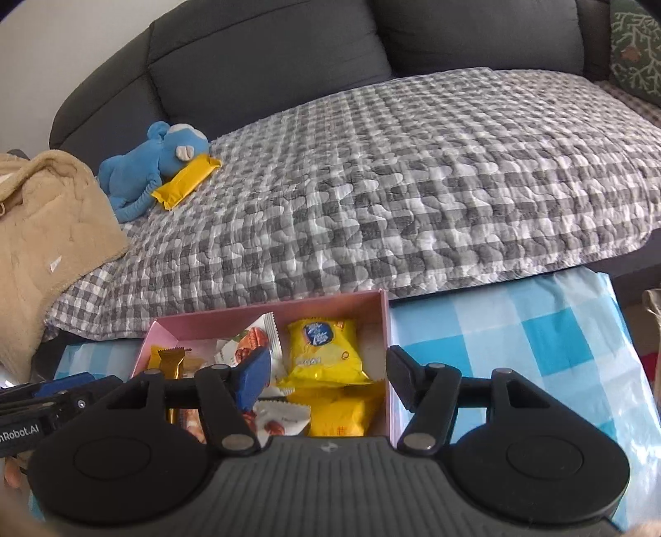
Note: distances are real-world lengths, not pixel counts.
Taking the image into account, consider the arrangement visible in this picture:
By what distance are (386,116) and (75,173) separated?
0.764 m

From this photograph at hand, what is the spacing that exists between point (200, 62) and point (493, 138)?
0.667 m

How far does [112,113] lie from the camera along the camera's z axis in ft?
2.042

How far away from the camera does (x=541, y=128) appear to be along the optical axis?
277 mm

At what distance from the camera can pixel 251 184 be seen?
0.390m

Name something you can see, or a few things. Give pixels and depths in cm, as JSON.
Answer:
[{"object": "yellow packet", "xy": [324, 350], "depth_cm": 21.8}]

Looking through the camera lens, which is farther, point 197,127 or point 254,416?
point 197,127

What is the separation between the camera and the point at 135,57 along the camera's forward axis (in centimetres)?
57.1

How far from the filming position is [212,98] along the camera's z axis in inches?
23.28

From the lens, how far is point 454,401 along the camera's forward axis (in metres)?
0.072

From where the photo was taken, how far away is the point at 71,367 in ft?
1.178

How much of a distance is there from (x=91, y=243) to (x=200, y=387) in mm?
544

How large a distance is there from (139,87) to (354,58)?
0.577 meters

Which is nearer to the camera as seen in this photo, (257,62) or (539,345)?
(539,345)

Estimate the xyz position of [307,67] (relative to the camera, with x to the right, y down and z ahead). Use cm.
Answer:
(-4.6, -46.7, 55.6)

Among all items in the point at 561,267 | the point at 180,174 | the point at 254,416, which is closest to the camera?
the point at 254,416

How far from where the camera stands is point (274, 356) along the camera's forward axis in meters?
0.226

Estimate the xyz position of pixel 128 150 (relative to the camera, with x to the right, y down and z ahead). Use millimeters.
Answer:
(-543, -356, 653)
